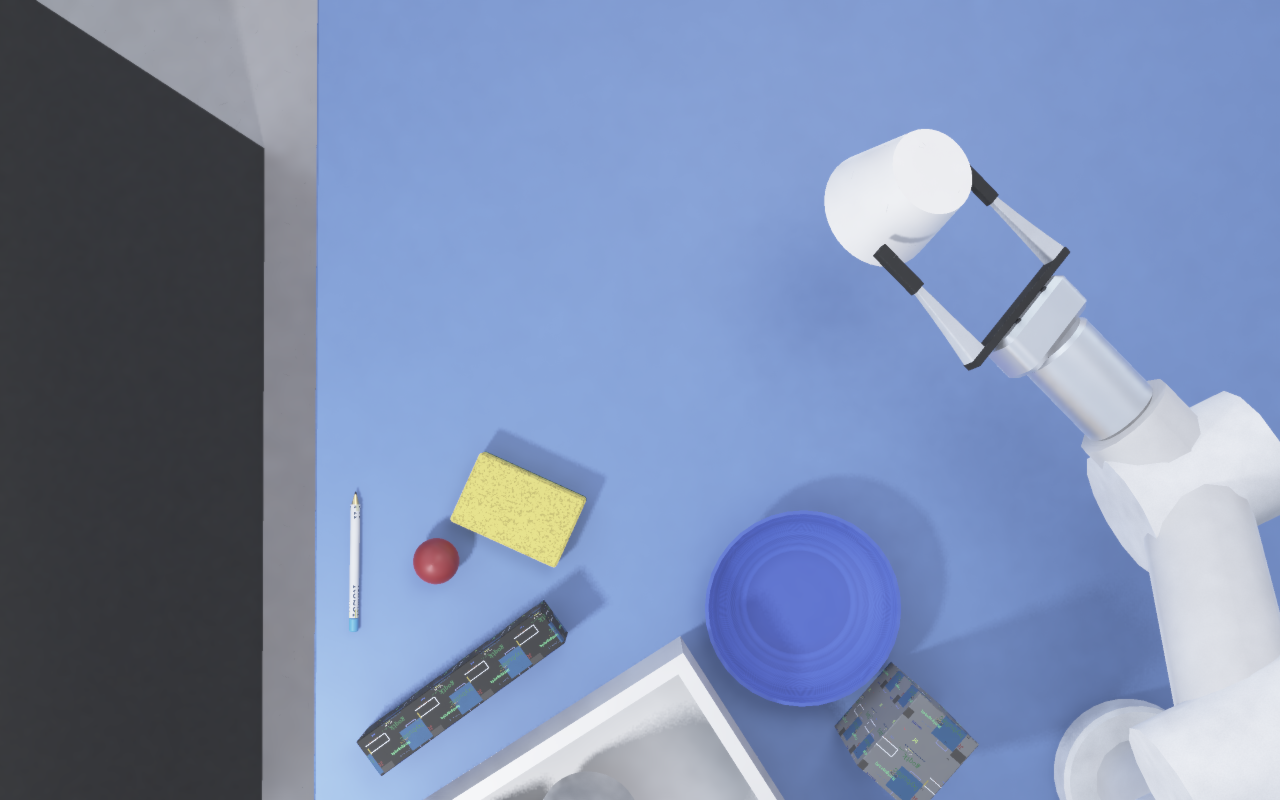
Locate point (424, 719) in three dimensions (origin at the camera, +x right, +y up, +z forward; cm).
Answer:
(-18.2, -27.0, 110.4)

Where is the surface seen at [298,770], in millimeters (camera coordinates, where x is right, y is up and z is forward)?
(-541, -586, 2071)

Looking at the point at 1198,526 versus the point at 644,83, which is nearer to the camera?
the point at 1198,526

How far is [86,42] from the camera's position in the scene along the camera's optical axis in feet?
4.595

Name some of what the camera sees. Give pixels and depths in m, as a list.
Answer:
- box [462,688]: 1.104 m
- pen [354,565]: 1.145 m

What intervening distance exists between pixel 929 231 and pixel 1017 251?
276 mm

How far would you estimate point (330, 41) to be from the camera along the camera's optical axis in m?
1.150

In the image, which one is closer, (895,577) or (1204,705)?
(1204,705)

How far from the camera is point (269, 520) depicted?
6.788ft

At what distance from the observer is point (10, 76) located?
48.52 inches

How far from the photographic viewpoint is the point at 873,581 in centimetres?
113.5

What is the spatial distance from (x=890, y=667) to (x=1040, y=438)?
24.1 cm

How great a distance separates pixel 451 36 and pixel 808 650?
0.624 meters

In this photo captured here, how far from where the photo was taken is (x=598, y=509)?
1153 millimetres

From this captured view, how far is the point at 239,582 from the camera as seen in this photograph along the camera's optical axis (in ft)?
6.390

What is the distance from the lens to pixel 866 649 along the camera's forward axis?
1134 millimetres

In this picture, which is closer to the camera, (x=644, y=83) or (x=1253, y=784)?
(x=1253, y=784)

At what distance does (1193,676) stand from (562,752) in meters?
0.547
